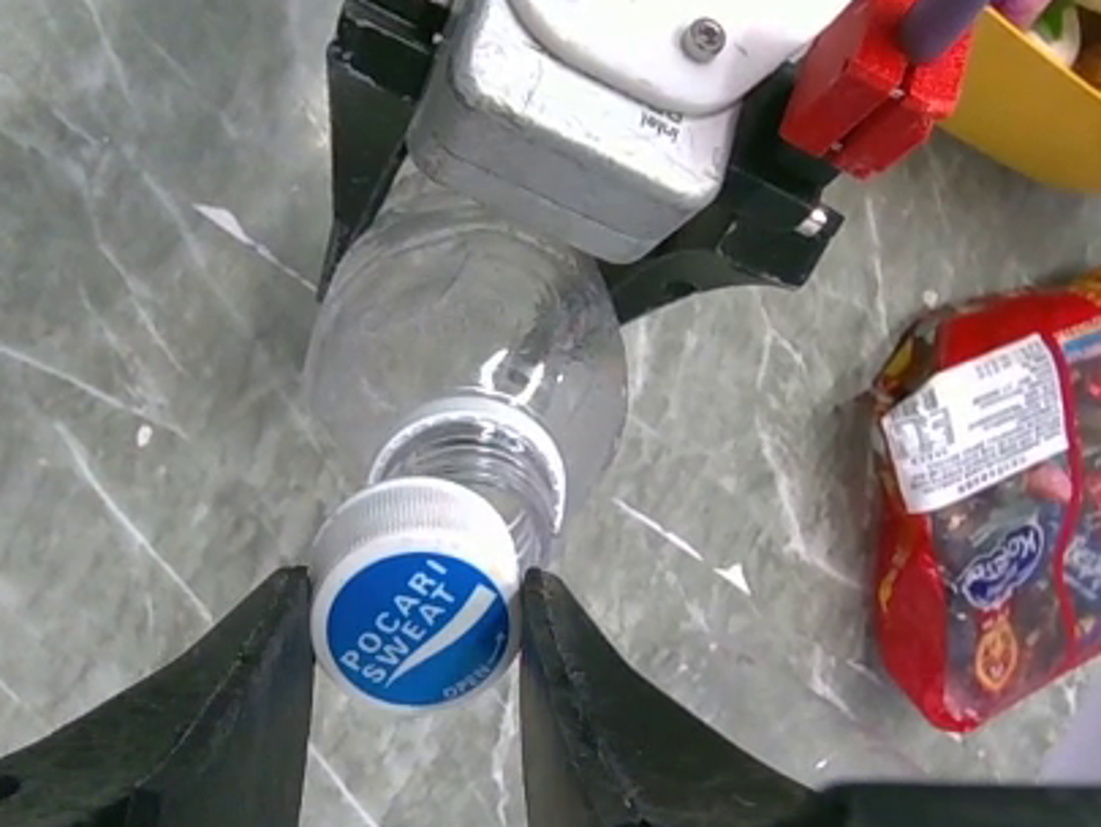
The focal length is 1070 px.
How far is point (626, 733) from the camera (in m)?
0.09
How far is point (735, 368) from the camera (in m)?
0.51
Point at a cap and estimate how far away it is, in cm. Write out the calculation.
Position in the image: (417, 578)
Edge pixels: (415, 477), (415, 708)
Span in pixels = 708 - 477 = 231 px
Physical span: about 3.2 cm
Distance = focal length * physical span / span in pixels = 1070 * 3.2 / 231 = 14.8 cm
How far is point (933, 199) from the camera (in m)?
0.54
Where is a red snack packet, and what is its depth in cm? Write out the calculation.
Position in the image: (1009, 401)
Edge pixels: (1007, 706), (1014, 296)
Span in pixels = sqrt((1014 - 1007)^2 + (706 - 296)^2) = 410 px
Physical span: about 20.7 cm
Distance = focal length * physical span / span in pixels = 1070 * 20.7 / 410 = 54.0 cm
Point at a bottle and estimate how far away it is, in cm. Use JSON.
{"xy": [466, 504], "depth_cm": 14.1}
